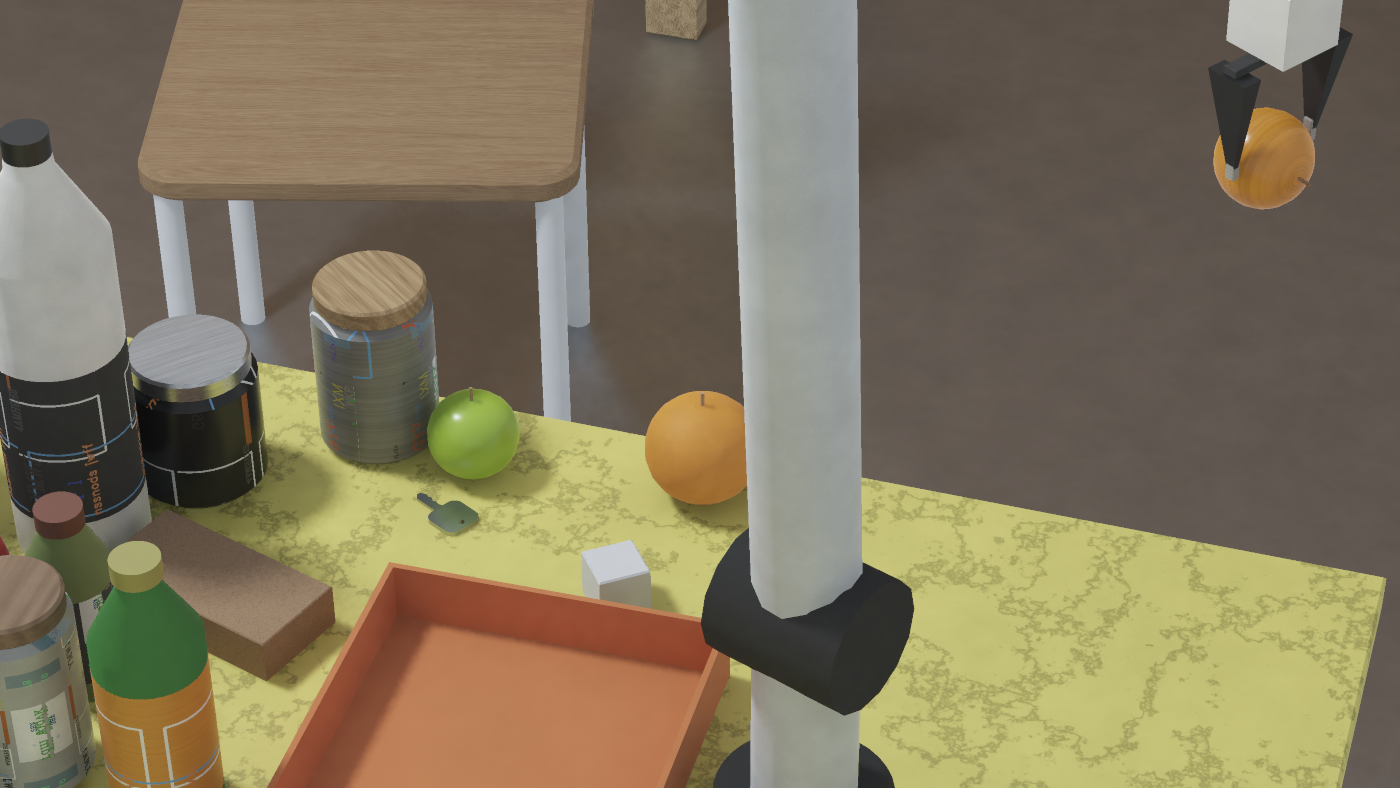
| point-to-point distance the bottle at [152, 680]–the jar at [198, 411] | 1 ft |
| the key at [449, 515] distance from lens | 7 ft |
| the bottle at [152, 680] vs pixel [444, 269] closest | the bottle at [152, 680] |
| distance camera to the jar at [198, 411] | 7 ft |
